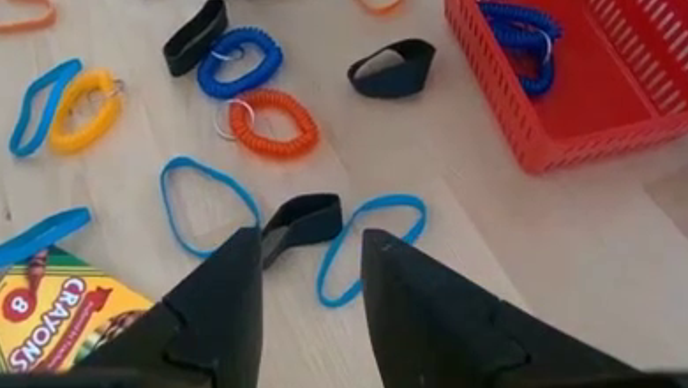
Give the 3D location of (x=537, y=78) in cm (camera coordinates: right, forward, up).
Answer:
(11.5, 35.8, 7.0)

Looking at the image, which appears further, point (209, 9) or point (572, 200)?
point (209, 9)

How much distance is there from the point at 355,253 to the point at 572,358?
244mm

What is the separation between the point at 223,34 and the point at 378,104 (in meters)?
0.111

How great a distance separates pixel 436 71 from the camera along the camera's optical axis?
36.6 centimetres

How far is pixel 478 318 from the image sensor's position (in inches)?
2.97

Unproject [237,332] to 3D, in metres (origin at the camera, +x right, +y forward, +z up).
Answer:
(-0.013, 0.068, -0.016)

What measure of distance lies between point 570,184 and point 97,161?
271mm

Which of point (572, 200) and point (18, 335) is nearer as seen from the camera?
point (18, 335)

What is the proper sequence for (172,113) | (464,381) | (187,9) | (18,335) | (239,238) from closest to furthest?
(464,381), (239,238), (18,335), (172,113), (187,9)

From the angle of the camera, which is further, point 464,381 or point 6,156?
point 6,156

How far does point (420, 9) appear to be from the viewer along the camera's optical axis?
1.275ft

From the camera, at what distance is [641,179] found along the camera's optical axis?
33.8 centimetres

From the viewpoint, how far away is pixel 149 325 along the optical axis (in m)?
0.065

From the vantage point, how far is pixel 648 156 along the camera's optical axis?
344 millimetres

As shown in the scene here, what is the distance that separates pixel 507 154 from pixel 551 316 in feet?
0.303

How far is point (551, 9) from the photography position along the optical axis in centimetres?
38.8

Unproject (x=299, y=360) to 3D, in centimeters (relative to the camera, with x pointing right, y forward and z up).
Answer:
(-2.3, 28.4, -8.1)

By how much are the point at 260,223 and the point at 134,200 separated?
74 millimetres

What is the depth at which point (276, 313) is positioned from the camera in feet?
0.963

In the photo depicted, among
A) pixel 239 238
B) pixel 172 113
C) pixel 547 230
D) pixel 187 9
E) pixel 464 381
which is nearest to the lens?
pixel 464 381

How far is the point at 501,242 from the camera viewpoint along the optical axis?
1.041 ft

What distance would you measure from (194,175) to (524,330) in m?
0.277
